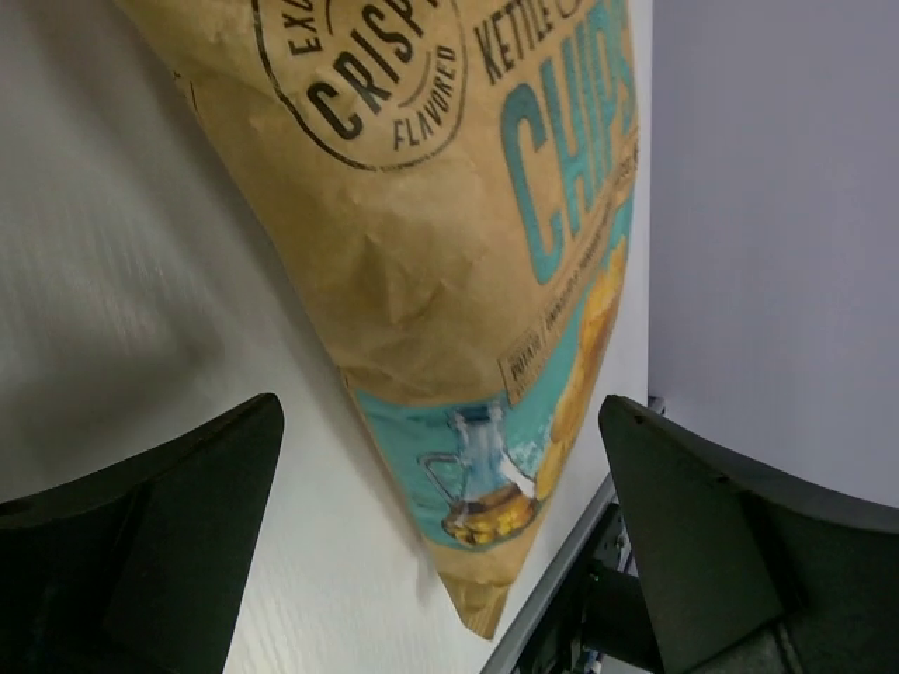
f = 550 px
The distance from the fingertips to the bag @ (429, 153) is 7.0 cm.
